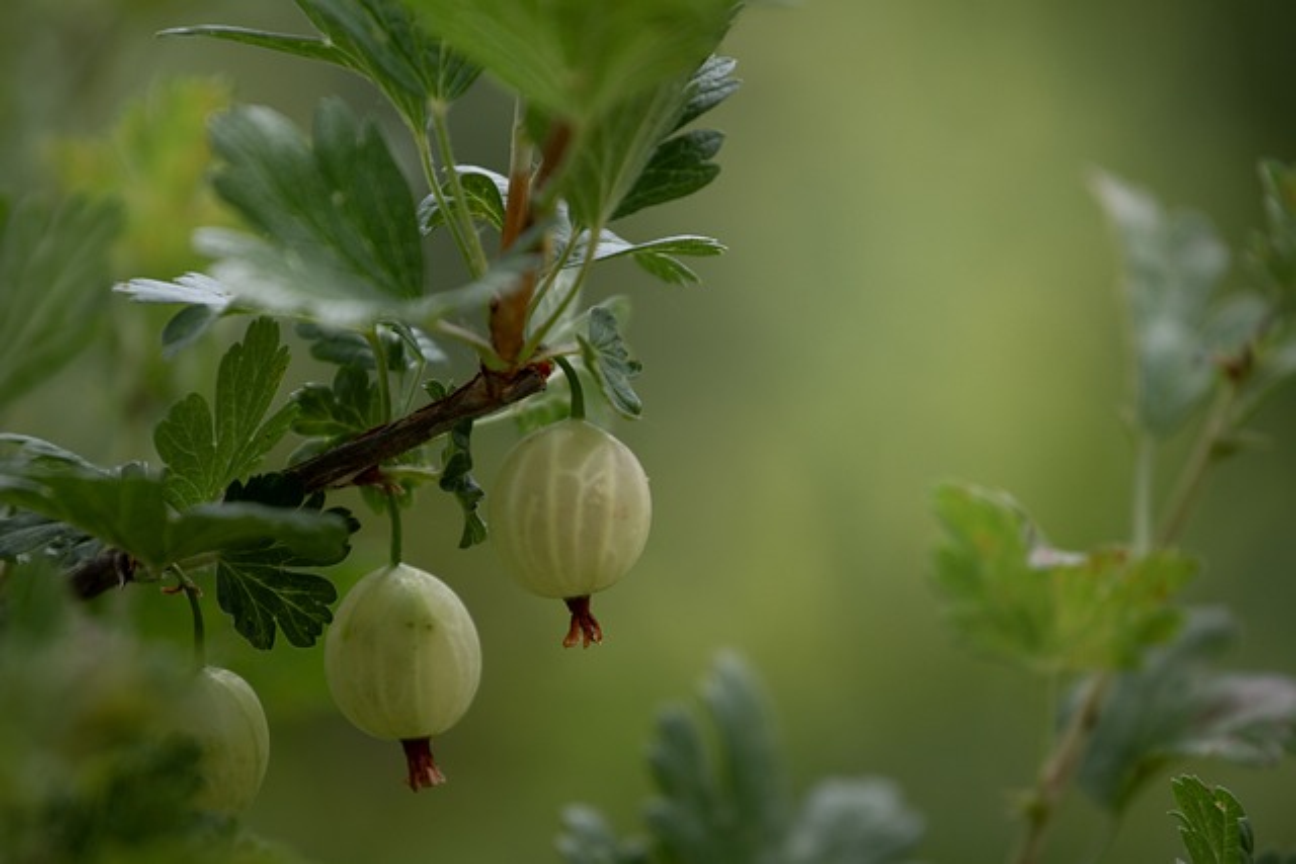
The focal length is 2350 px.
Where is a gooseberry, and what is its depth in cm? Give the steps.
Location: (572, 516)
Opposite edges: (568, 419), (574, 644)
Span in pixels = √((574 − 568)² + (644 − 419)²) = 225 px
Actual span ≈ 2.3 cm
Depth = focal length × actual span ÷ span in pixels = 2350 × 2.3 ÷ 225 = 24.0 cm
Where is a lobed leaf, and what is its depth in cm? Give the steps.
Location: (1165, 300)
Opposite edges: (1151, 197), (1181, 423)
Span in pixels = √((1181 − 1151)² + (423 − 197)²) = 228 px
Actual span ≈ 3.7 cm
Depth = focal length × actual span ÷ span in pixels = 2350 × 3.7 ÷ 228 = 38.1 cm
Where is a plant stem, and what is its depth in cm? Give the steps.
Location: (357, 454)
Opposite edges: (73, 587), (543, 369)
Span in pixels = √((543 − 73)² + (587 − 369)²) = 518 px
Actual span ≈ 5.2 cm
Depth = focal length × actual span ÷ span in pixels = 2350 × 5.2 ÷ 518 = 23.6 cm
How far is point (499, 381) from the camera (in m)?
0.237
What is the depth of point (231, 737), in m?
0.226
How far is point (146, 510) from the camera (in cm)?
21.5
